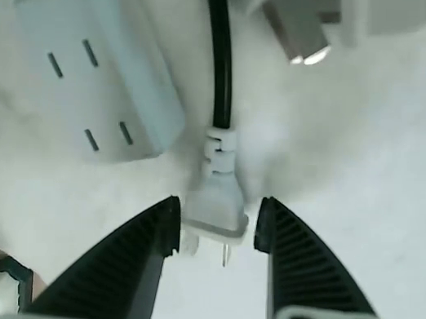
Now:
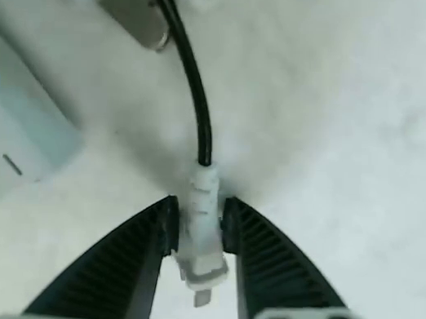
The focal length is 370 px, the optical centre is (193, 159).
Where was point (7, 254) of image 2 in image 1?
[51, 204]
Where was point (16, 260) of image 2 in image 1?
[58, 212]
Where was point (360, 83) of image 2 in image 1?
out of view
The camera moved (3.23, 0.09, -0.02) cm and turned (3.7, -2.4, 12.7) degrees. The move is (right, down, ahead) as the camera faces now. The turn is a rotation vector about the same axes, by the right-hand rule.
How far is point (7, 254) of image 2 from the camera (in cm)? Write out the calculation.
In image 1: (51, 204)
Lens distortion: small
Without the rotation = (51, 204) rotated by (-3.7, 2.4, -12.7) degrees = (83, 256)
Disparity in x = 83 - 7 = 76 px
Pixels from centre = 83 - 193 = -110 px
Depth = (focal length * move right - pixels from centre * move ahead) / disparity = (370 * 3.23 - (-110) * (-0.02)) / 76 = (1195.1 - 2.2) / 76 = 1192.9 / 76 = 15.7 cm
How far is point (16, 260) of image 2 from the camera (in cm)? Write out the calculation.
In image 1: (58, 212)
Lens distortion: small
Without the rotation = (58, 212) rotated by (-3.7, 2.4, -12.7) degrees = (91, 262)
Disparity in x = 91 - 16 = 75 px
Pixels from centre = 91 - 193 = -102 px
Depth = (focal length * move right - pixels from centre * move ahead) / disparity = (370 * 3.23 - (-102) * (-0.02)) / 75 = (1195.1 - 2.04) / 75 = 1193.06 / 75 = 15.9 cm
